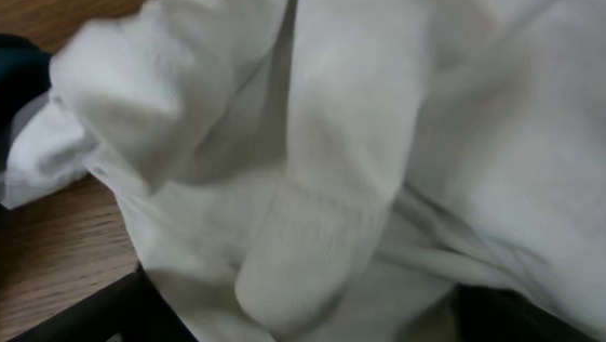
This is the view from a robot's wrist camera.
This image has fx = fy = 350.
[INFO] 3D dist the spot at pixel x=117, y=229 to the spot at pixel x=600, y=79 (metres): 0.171
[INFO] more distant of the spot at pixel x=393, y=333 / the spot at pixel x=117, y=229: spot at pixel x=117, y=229
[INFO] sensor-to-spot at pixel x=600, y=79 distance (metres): 0.100
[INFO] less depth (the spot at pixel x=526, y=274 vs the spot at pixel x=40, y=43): spot at pixel x=526, y=274
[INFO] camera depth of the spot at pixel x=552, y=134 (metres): 0.098
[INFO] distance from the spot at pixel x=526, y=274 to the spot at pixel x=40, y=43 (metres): 0.211
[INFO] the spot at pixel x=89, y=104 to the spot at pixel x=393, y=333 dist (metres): 0.114
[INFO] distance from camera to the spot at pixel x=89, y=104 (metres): 0.106
